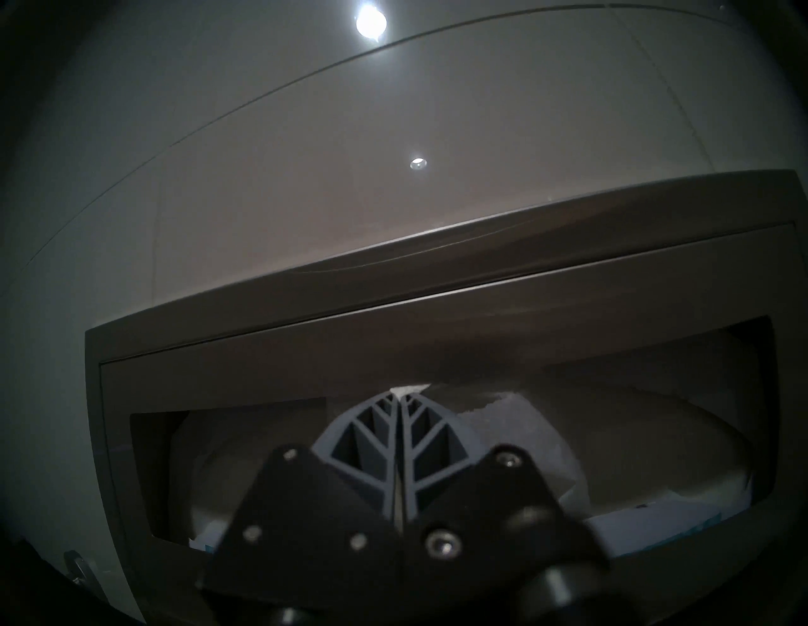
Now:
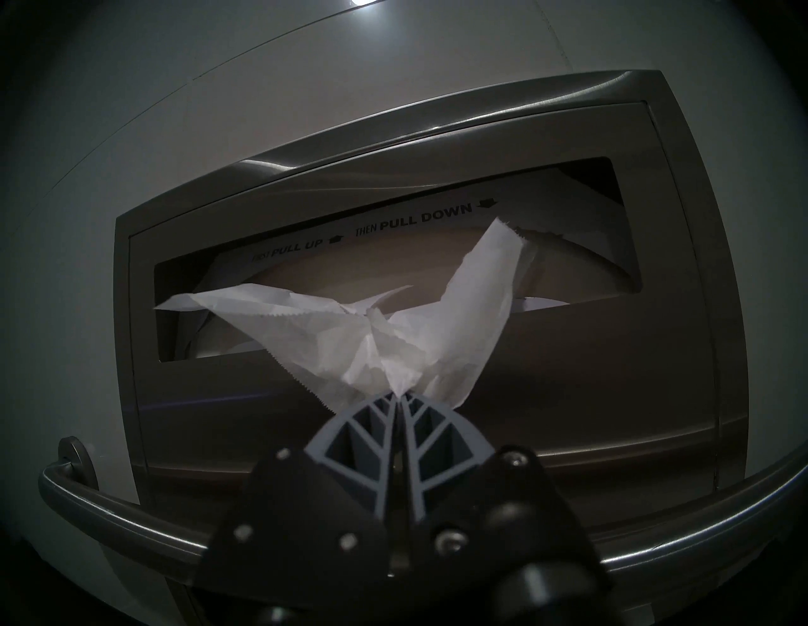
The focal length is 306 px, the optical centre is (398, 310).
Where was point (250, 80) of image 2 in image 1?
[238, 156]
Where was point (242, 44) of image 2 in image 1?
[228, 100]
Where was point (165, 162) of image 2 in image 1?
[136, 265]
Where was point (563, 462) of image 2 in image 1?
out of view
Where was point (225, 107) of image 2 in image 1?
[207, 195]
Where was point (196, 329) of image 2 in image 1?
[191, 479]
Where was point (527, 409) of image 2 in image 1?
out of view
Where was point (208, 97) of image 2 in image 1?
[186, 178]
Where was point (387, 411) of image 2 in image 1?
on the gripper
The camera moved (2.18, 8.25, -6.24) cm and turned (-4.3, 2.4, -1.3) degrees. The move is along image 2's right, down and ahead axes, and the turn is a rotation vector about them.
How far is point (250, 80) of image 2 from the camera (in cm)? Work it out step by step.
Match in image 1: (238, 156)
Lens distortion: too large to triangulate
Depth ≈ 22.1 cm
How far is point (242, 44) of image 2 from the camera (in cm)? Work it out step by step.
Match in image 1: (228, 100)
Lens distortion: too large to triangulate
Depth ≈ 22.8 cm
